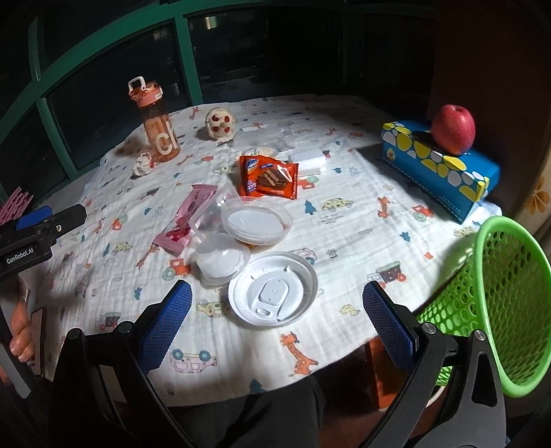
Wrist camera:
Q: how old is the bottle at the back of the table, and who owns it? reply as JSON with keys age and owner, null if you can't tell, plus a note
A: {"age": null, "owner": null, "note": "can't tell the bottle's age or owner from a photo"}
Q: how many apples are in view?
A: just one
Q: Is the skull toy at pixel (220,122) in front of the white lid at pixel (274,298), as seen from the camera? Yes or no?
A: No.
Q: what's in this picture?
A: A table covered in a white cloth printed with animals and vehicles, holding clear plastic containers, a white lid, snack packets, a bottle and a blue and yellow box with a red apple on it, with a green basket on the right and dark gripper fingers in front.
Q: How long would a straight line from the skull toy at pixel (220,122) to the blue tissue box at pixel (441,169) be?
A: 489 mm.
